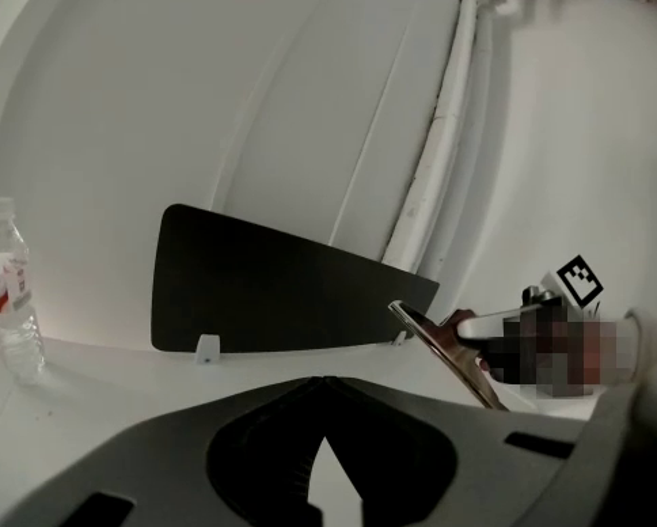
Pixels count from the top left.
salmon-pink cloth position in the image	not in this picture
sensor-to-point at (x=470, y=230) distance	31.7 inches
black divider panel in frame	yes
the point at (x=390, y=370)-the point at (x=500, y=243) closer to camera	the point at (x=390, y=370)
